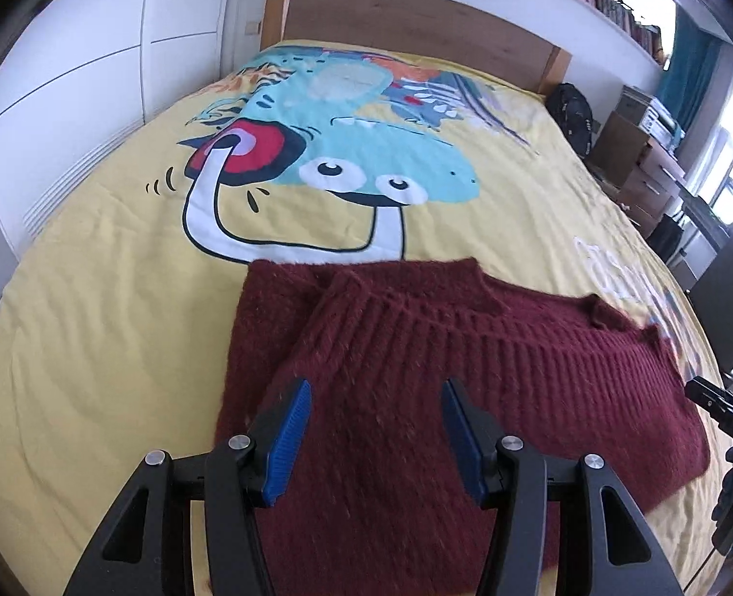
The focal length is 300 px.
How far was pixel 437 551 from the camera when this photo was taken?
0.102m

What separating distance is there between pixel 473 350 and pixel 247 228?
0.245m

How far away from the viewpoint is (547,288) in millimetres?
301

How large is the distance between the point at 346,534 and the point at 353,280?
156mm

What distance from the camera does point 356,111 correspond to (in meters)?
0.589

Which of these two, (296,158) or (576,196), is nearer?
(296,158)

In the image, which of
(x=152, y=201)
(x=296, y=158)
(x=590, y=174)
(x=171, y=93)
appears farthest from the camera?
(x=590, y=174)

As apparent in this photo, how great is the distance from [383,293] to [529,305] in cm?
15.2

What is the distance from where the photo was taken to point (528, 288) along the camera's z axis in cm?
26.9

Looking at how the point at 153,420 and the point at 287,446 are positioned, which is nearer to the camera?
the point at 287,446

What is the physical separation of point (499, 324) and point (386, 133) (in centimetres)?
46.2

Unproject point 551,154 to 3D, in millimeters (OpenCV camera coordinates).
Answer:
(623, -492, 779)

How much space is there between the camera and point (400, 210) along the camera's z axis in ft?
1.130

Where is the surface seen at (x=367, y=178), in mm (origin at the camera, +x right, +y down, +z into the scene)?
(1, -163, 382)

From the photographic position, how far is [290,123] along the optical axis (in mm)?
480

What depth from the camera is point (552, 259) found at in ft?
1.140

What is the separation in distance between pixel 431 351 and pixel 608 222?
2.314 ft

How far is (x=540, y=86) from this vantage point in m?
1.089

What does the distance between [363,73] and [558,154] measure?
2.469 ft

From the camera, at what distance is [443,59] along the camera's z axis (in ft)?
3.492

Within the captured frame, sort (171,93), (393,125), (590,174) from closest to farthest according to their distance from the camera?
(393,125), (171,93), (590,174)

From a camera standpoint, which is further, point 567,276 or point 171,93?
point 171,93

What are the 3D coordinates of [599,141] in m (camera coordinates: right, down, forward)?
(1.499, -1.031, 1.285)
